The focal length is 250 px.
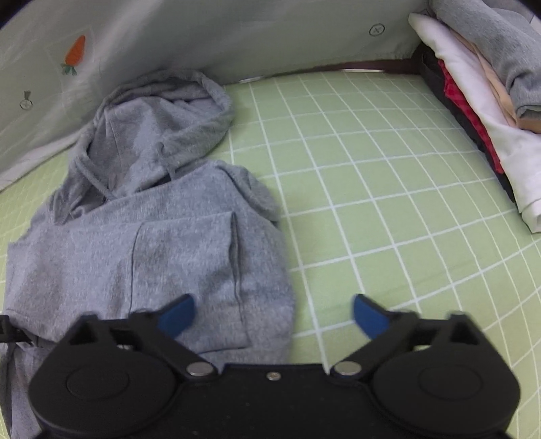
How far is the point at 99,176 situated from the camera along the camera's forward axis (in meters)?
0.205

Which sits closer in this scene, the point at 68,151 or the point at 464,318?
the point at 464,318

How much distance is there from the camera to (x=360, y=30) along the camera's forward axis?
263 mm

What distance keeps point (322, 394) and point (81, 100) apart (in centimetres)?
44.9

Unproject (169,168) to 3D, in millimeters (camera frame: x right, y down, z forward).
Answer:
(-96, -58, 204)

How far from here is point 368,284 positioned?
6.52 inches

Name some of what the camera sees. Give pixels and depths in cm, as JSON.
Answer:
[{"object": "bed", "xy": [372, 189], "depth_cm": 21.2}]

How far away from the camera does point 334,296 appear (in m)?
0.162

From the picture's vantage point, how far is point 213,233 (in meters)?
0.182

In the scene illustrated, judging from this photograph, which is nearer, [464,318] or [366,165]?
[464,318]

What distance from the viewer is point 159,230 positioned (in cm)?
18.4

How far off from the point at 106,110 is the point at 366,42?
0.388 meters

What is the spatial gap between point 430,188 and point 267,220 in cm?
16.2

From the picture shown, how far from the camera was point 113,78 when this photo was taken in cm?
25.1

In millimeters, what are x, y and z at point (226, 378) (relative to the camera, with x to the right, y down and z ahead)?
(-12, 35, 52)

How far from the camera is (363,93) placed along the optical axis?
307mm

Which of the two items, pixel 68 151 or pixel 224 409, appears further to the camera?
pixel 68 151
